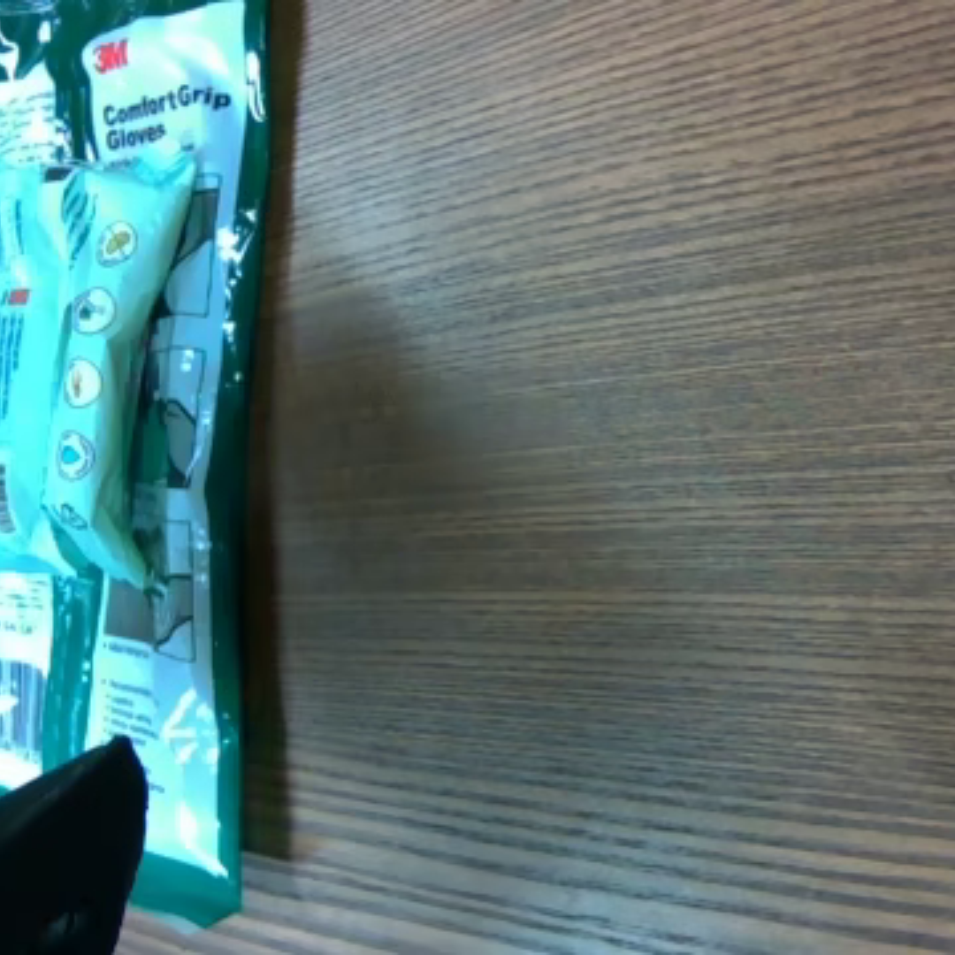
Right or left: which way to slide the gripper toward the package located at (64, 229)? left
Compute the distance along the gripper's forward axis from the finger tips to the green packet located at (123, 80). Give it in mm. approximately 199mm
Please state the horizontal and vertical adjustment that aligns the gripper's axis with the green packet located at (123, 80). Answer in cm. left by 12.7cm, then up by 7.3cm
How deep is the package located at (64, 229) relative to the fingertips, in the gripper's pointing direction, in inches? approximately 6.5in
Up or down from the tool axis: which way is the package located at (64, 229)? up
